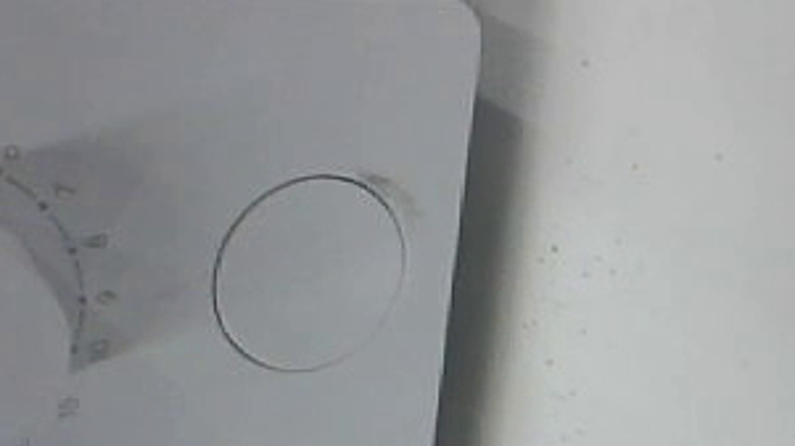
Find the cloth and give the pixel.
I don't see any cloth in this image.
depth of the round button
About 8.6in.
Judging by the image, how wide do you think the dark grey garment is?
The camera can't see the dark grey garment from here.
